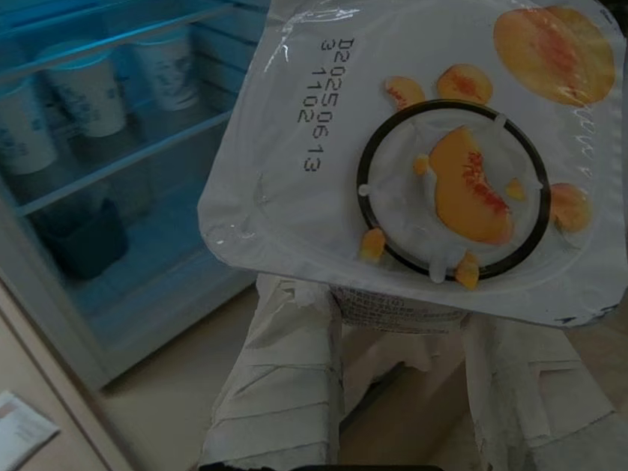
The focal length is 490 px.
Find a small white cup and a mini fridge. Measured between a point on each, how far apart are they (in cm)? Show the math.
Small white cup: at (81, 78), depth: about 51.4 cm
Mini fridge: at (55, 93), depth: about 53.3 cm
Offset across the image: about 4.1 cm
Depth offset = 53.3 - 51.4 = 1.9 cm
Distance = sqrt(offset across the image^2 + depth offset^2) = sqrt(4.1^2 + 1.9^2) = 4.5 cm
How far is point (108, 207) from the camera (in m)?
0.59
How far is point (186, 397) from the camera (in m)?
0.55
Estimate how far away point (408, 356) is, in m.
1.03
